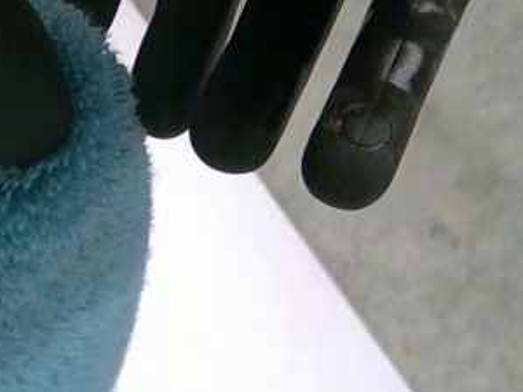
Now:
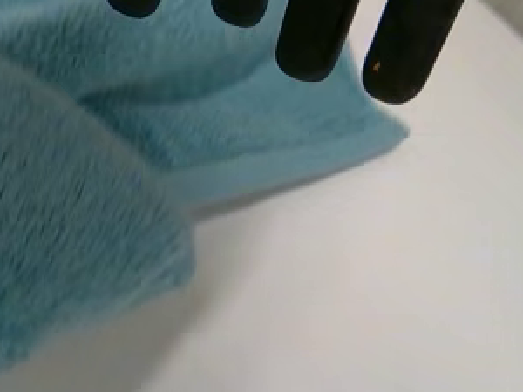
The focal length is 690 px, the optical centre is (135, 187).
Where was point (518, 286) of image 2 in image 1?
out of view
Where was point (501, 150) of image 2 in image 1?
out of view
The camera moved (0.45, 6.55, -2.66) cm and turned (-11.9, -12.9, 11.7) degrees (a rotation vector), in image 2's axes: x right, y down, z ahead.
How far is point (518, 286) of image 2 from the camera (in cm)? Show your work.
Same point in image 1: out of view, so can't triangulate
Estimated depth ≈ 35.1 cm
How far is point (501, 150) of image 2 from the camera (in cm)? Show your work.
Same point in image 1: out of view, so can't triangulate
Estimated depth ≈ 45.7 cm
